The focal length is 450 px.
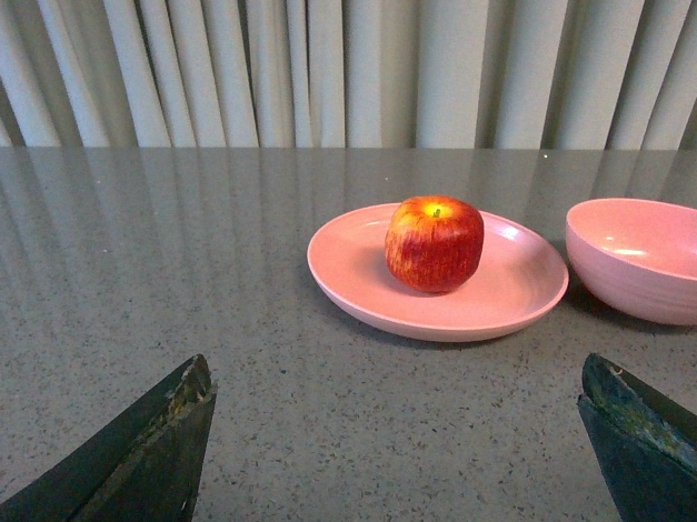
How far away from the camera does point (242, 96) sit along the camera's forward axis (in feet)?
2.228

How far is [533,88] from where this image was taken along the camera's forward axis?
0.674 m

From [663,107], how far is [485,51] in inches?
11.65

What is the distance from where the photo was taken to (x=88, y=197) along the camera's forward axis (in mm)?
530

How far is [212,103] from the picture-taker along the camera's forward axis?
0.682 meters

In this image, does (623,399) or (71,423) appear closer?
(623,399)

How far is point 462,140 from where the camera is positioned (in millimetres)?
724

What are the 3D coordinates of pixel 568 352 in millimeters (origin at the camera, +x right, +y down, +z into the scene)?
(142, 59, 283)

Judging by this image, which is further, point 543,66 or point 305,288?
point 543,66

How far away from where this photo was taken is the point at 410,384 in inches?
10.08

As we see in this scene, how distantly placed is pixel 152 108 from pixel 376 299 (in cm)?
55.3

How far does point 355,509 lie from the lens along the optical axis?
0.190 m

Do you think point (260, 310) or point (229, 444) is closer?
point (229, 444)

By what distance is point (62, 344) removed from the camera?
0.938ft

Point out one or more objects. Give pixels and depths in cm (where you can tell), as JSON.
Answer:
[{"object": "bowl", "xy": [645, 259]}, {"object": "plate", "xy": [350, 271], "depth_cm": 35.5}, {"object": "apple", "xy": [434, 243], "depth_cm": 29.4}]

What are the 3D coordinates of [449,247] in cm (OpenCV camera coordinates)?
(6.7, -0.9, 29.4)

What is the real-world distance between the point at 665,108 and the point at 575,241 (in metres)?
0.555

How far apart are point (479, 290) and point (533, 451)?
14.2cm
